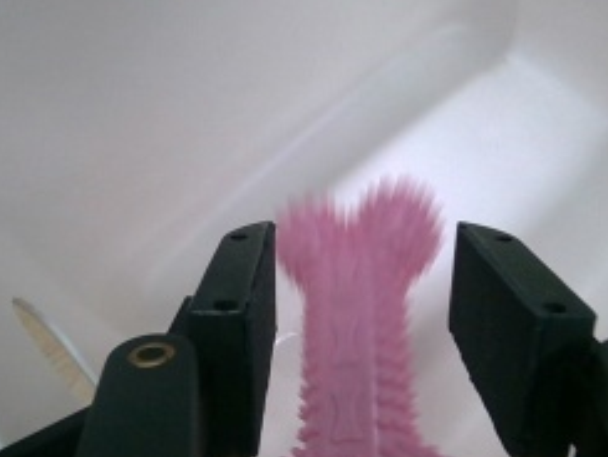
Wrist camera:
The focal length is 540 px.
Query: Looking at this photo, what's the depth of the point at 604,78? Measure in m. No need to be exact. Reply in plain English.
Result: The distance from the camera to the point at 604,78 is 0.26 m.
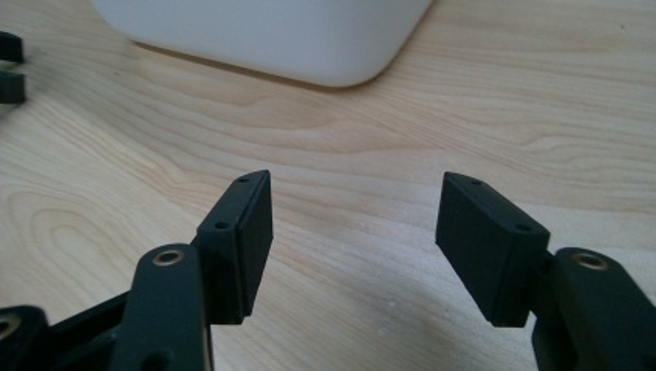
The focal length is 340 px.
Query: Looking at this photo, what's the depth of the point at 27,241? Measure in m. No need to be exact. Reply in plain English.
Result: The distance from the camera to the point at 27,241 is 0.18 m.
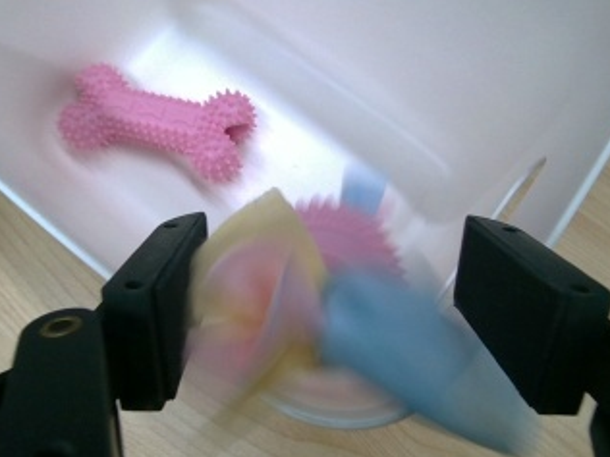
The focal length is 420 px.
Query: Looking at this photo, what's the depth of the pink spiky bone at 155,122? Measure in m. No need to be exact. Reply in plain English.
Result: The distance from the camera to the pink spiky bone at 155,122 is 0.25 m.
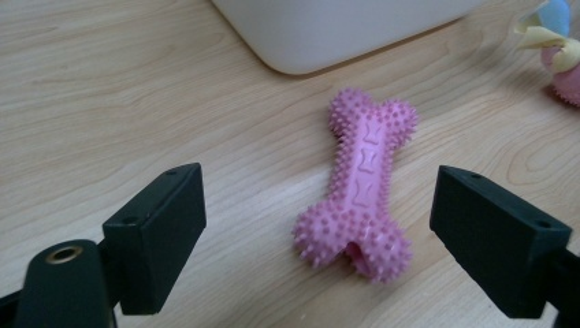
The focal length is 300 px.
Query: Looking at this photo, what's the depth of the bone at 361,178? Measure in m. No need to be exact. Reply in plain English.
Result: The distance from the camera to the bone at 361,178 is 0.16 m.
